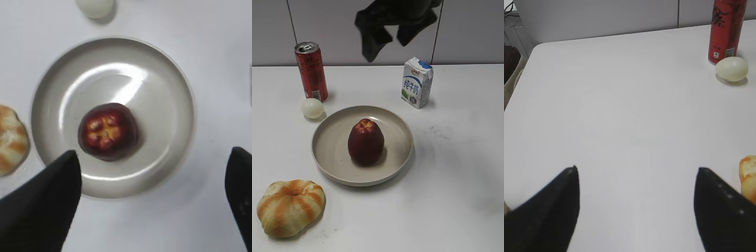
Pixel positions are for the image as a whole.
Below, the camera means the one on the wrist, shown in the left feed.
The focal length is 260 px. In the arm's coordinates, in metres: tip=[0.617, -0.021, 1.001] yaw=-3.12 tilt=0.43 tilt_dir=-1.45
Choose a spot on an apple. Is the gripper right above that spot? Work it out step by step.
Apple: at (107, 131)
Where the gripper would land: (159, 136)
Offset right in the picture ≈ -0.056 m
Offset up in the picture ≈ 0.009 m
Picture right, in the arm's axes = (cos(yaw), sin(yaw)) = (cos(-3.12), sin(-3.12)) = (-1.000, -0.022)
Picture up, in the arm's axes = (-sin(yaw), cos(yaw)) = (0.022, -1.000)
Move = offset right × picture right + offset up × picture up = -0.056 × (-1.000, -0.022) + 0.009 × (0.022, -1.000) = (0.056, -0.008) m
New position = tip + move = (0.617, -0.021) + (0.056, -0.008) = (0.673, -0.029) m
Distance to move = √(0.056² + (-0.008)²) = 0.057 m
Lined up (within 0.02 m)? 0.057 ≥ 0.02, so no
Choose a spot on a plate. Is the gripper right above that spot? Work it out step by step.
Plate: at (170, 78)
Where the gripper would land: (159, 136)
Offset right in the picture ≈ 0.014 m
Offset up in the picture ≈ 0.074 m
Picture right, in the arm's axes = (cos(yaw), sin(yaw)) = (cos(-3.12), sin(-3.12)) = (-1.000, -0.022)
Picture up, in the arm's axes = (-sin(yaw), cos(yaw)) = (0.022, -1.000)
Move = offset right × picture right + offset up × picture up = 0.014 × (-1.000, -0.022) + 0.074 × (0.022, -1.000) = (-0.012, -0.074) m
New position = tip + move = (0.617, -0.021) + (-0.012, -0.074) = (0.605, -0.095) m
Distance to move = √((-0.012)² + (-0.074)²) = 0.075 m
Lined up (within 0.02 m)? 0.075 ≥ 0.02, so no
